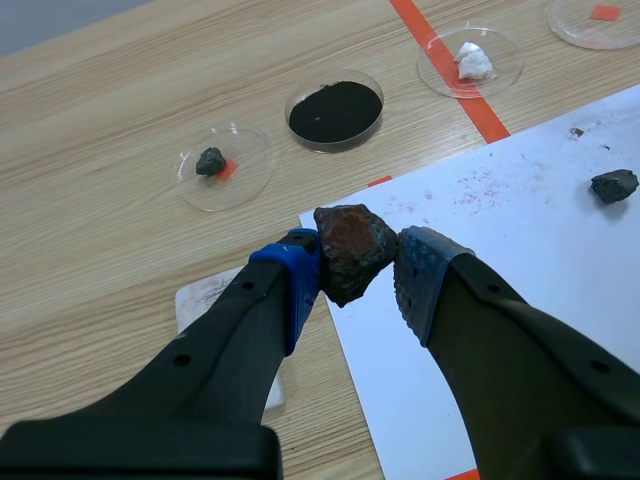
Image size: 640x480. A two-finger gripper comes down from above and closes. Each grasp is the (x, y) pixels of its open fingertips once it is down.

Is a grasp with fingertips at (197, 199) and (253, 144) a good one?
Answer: No

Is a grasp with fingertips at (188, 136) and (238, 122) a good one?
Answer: No

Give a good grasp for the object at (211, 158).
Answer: [[203, 195], [226, 142]]

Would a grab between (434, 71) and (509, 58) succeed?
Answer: Yes

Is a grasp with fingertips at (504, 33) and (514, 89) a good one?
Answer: No

